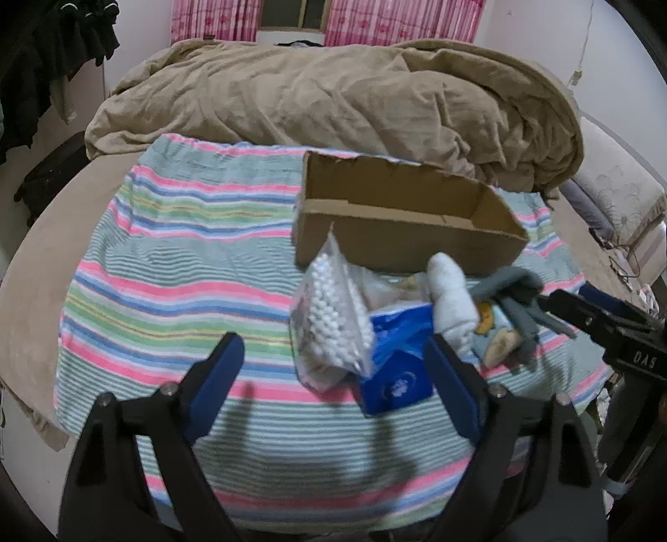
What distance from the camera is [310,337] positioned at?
0.141 meters

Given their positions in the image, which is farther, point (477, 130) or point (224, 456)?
point (477, 130)

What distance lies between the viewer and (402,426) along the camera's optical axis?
0.159 metres

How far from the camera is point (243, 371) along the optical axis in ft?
0.540

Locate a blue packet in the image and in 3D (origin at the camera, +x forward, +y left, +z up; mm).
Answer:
[392, 367], at (155, -39, -63)

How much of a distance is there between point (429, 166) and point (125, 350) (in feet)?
1.278

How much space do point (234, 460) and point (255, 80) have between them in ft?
1.878

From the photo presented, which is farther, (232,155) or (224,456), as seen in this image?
(232,155)

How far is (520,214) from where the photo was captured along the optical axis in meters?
0.407

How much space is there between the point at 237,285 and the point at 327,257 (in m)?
0.097

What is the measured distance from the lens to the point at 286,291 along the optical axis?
22.0cm

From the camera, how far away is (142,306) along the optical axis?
0.629 feet

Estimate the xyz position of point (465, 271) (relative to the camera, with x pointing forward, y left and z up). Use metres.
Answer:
(0.258, -0.150, -0.002)

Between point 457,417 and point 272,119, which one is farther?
point 272,119

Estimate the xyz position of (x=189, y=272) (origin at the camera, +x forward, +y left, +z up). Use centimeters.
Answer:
(21.0, 13.1, -0.2)

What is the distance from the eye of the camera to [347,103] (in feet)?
1.243

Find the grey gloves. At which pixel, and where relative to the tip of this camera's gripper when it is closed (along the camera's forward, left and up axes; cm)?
(515,300), offset (5.1, -16.2, 0.8)

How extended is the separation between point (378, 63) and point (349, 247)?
1.805 feet

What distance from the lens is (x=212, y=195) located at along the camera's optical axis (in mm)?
303
